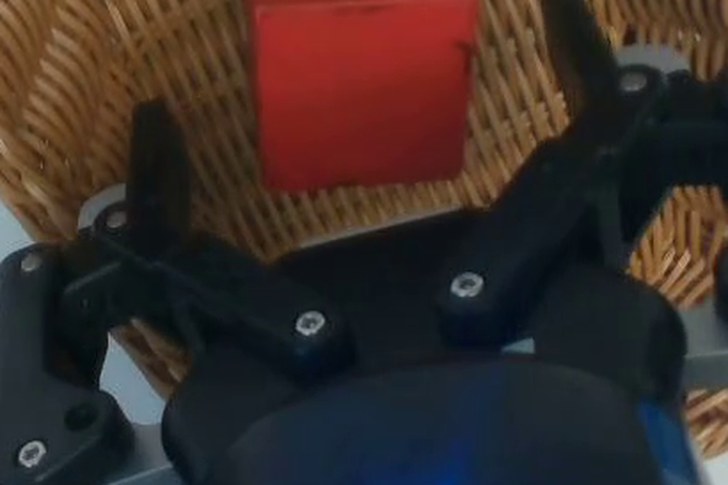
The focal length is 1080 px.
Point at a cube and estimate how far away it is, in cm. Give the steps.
Position in the image: (359, 48)
Edge pixels: (251, 56), (476, 41)
Size in pixels = sqrt((476 - 251)^2 + (56 - 41)^2) = 225 px
Physical size: about 4.9 cm
Depth = focal length * physical size / size in pixels = 1080 * 4.9 / 225 = 23.5 cm
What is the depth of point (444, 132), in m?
0.251
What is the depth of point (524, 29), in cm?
30.8
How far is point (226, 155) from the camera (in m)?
0.320
